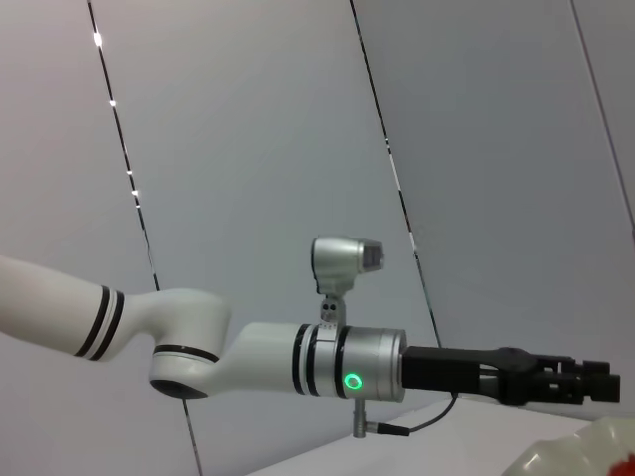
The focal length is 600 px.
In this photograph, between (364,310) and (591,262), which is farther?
(364,310)

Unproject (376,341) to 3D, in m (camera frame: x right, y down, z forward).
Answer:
(0.047, 0.083, 0.482)

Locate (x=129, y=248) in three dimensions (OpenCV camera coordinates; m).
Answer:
(-0.267, 0.015, 0.867)

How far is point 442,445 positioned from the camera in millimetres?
769

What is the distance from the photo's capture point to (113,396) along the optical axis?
2.770 ft

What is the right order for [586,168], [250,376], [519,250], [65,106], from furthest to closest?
[65,106], [519,250], [586,168], [250,376]

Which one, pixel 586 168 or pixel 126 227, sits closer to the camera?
pixel 586 168

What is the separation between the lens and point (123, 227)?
86.8 centimetres

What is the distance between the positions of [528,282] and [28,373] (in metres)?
0.67

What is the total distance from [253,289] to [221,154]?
0.21 meters

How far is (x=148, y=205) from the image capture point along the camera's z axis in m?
0.88

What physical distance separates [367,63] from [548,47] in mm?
390

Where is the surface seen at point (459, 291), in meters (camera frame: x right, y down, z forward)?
(0.214, 0.081, 0.912)

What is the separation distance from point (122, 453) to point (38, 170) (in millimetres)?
405

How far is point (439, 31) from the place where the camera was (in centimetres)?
83.3

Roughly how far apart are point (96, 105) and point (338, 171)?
37.2 centimetres

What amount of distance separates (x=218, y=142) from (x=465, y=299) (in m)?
0.44

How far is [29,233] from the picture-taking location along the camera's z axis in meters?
0.83

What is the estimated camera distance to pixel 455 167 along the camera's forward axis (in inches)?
33.77

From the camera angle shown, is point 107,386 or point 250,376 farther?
point 107,386

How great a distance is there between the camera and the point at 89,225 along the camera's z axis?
33.66 inches

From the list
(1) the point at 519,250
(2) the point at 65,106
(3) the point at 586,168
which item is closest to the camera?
(3) the point at 586,168

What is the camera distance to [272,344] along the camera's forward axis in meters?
0.50
